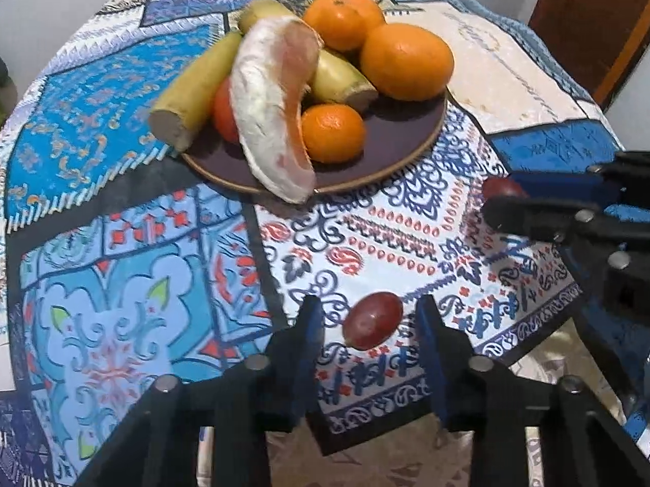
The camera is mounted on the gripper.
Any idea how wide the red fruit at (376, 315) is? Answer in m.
0.019
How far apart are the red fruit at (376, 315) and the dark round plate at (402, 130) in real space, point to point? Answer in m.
0.122
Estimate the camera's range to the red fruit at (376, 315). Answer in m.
0.124
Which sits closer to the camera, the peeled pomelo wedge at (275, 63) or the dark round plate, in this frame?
peeled pomelo wedge
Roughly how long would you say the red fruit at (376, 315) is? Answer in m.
0.029
